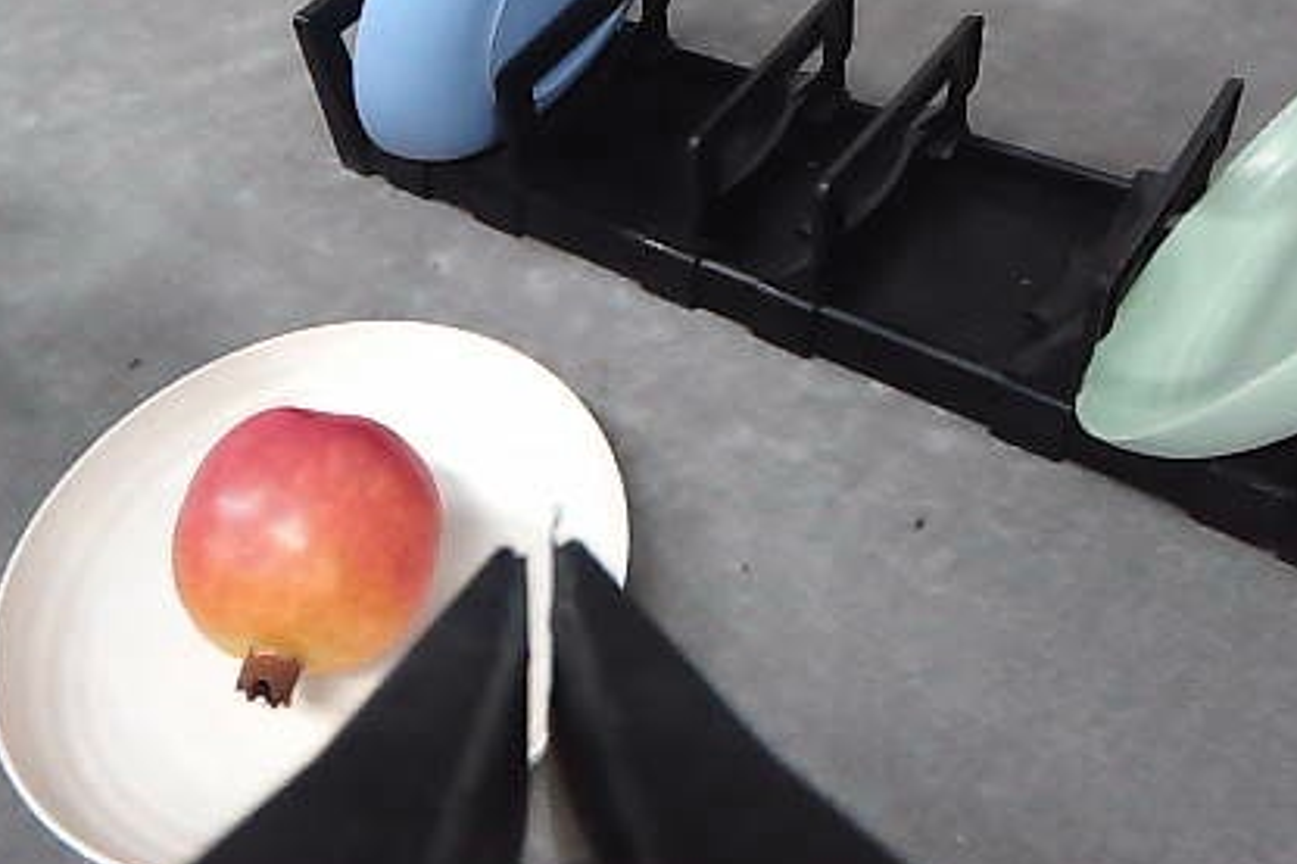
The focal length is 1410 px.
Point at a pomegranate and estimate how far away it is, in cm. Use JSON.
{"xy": [307, 534], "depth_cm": 39.2}
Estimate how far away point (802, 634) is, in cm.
42.0
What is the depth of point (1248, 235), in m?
0.460
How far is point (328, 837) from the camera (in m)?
0.077
